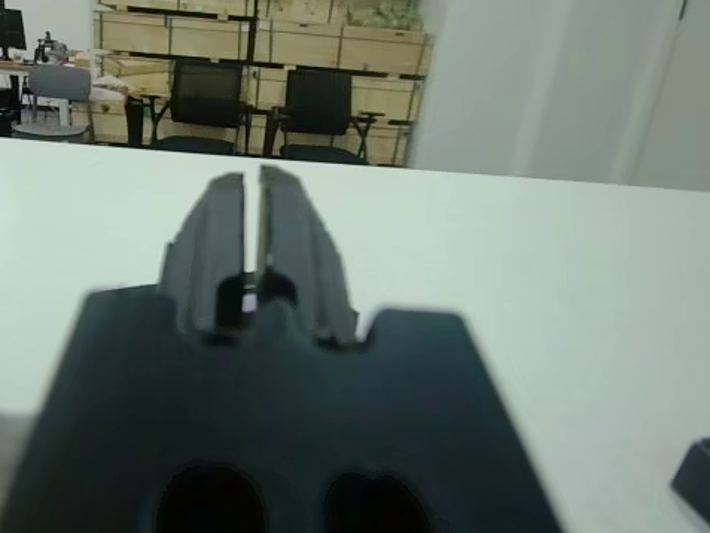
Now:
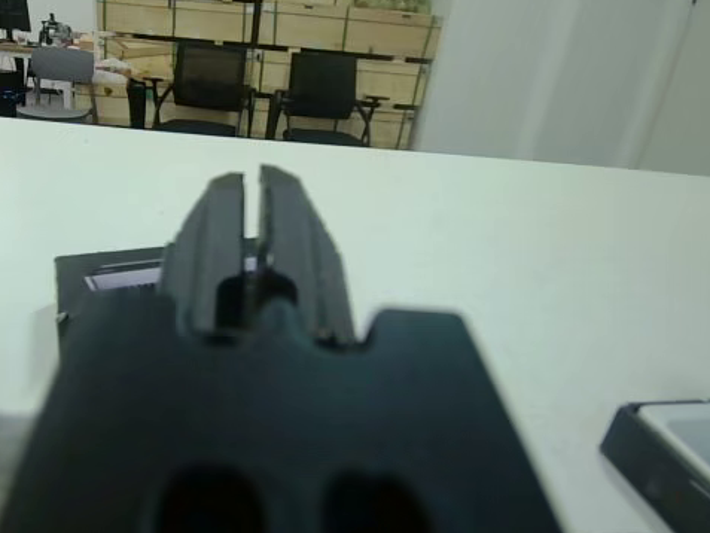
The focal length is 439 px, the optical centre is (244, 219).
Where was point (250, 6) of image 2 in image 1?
[246, 25]
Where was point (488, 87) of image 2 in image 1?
[481, 102]
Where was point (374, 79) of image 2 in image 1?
[369, 96]
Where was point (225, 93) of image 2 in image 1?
[222, 109]
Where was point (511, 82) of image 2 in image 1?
[503, 98]
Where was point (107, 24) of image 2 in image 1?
[104, 42]
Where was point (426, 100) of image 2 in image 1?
[421, 116]
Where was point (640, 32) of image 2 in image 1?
[629, 48]
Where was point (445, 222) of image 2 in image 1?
[469, 244]
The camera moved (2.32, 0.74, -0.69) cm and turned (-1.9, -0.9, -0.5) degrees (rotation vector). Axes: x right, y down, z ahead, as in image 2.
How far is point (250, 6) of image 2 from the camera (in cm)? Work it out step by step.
In image 1: (246, 25)
Lens distortion: small
Corrected for the turn = (246, 25) rotated by (1.9, 0.9, 0.5) degrees = (255, 7)
Disparity in x = 255 − 250 = 5 px, too small to triangulate
Depth ≈ 246.8 cm
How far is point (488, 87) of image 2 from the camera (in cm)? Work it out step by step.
In image 1: (481, 102)
Lens distortion: small
Corrected for the turn = (481, 102) rotated by (1.9, 0.9, 0.5) degrees = (493, 87)
Disparity in x = 493 − 488 = 5 px, too small to triangulate
Depth ≈ 228.8 cm
